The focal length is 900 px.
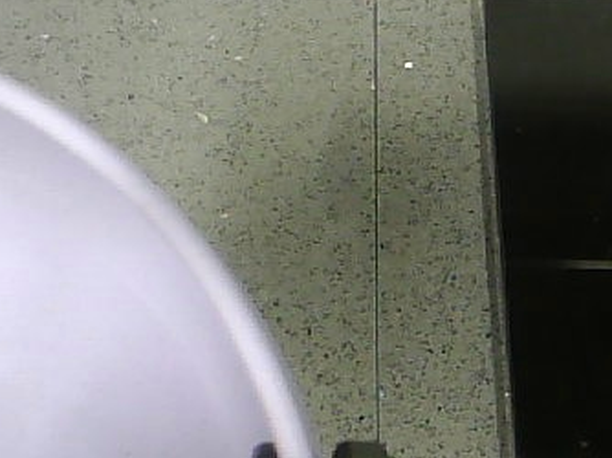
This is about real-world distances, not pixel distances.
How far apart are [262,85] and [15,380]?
0.35 metres

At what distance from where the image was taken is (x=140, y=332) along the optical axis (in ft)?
0.48

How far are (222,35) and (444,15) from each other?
0.12 meters

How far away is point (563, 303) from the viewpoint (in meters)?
0.42

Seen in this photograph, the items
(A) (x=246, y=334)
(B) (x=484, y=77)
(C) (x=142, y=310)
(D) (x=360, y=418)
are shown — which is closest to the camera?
(A) (x=246, y=334)

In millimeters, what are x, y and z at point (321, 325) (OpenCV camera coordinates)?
(7, 44, 420)

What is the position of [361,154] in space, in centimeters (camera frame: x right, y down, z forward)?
(2.9, -3.8, 46.6)

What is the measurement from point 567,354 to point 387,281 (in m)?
0.09

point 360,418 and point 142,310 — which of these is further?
point 360,418

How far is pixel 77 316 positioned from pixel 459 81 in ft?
1.21

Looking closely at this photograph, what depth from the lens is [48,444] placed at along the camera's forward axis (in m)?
0.15

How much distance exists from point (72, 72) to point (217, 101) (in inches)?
3.19

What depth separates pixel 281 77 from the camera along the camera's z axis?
0.49m

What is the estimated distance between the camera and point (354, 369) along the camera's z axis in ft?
1.34

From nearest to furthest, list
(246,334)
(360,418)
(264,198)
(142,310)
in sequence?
(246,334)
(142,310)
(360,418)
(264,198)

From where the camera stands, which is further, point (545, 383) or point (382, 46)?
point (382, 46)

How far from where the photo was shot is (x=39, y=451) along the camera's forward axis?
0.15m

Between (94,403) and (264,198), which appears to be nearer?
(94,403)

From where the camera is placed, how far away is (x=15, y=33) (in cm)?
51.3

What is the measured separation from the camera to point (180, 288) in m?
0.14

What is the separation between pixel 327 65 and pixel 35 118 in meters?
0.37

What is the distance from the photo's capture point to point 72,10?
520 mm

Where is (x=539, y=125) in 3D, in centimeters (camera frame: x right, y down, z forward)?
(11.9, -5.3, 46.8)
